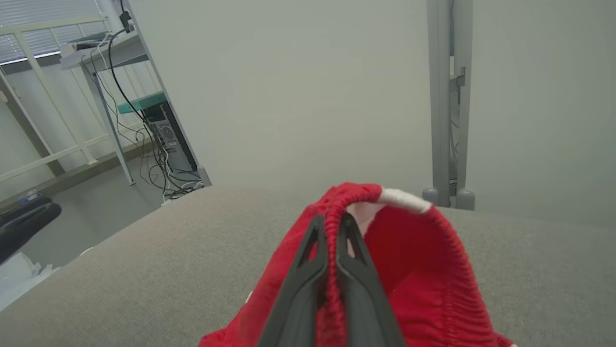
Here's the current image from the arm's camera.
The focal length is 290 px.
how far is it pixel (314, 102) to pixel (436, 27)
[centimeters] 33.5 cm
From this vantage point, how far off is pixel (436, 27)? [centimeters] 53.4 cm
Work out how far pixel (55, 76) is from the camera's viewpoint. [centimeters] 223.1 cm
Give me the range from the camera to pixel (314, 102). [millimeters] 771 mm
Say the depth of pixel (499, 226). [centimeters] 33.1 cm
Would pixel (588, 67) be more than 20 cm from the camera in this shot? yep
